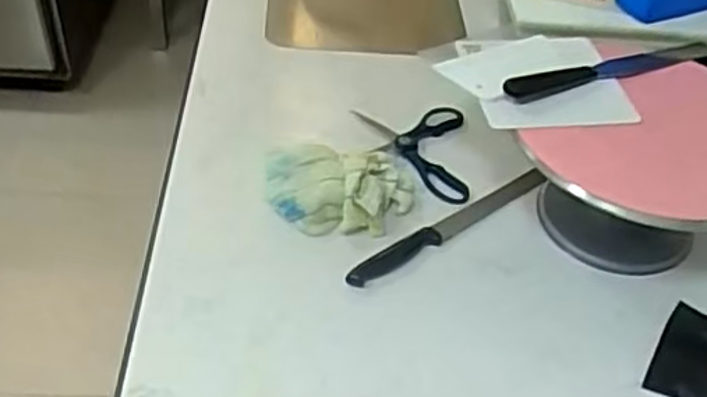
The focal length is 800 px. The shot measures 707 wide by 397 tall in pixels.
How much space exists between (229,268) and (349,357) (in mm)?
161

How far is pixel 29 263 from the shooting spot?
2.154m

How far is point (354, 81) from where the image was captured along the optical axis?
1097 mm

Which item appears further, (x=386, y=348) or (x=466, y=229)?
(x=466, y=229)

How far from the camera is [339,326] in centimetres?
77.6

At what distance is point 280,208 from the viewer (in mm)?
864

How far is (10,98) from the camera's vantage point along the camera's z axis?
2501 mm

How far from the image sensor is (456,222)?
2.910 feet

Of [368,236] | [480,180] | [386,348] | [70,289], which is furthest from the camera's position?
[70,289]

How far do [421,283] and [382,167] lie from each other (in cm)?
15.7

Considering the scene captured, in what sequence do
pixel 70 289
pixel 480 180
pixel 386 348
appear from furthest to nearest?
pixel 70 289 → pixel 480 180 → pixel 386 348

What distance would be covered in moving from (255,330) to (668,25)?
60.6 cm

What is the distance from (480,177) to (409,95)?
0.159m

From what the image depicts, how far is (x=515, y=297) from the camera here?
2.689 feet

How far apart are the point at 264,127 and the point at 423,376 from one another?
42.4 centimetres

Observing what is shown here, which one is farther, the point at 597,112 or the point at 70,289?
the point at 70,289

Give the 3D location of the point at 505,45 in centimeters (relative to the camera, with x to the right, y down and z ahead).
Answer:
(17.1, -16.9, 89.7)

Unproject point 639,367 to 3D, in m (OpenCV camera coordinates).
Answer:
(0.276, 0.163, 0.755)

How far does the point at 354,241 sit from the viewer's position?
85.0 cm

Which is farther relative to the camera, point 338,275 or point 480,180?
point 480,180

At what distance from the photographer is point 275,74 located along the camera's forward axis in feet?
3.629

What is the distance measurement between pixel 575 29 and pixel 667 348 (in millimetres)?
391

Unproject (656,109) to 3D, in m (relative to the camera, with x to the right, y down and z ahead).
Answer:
(0.320, -0.093, 0.841)
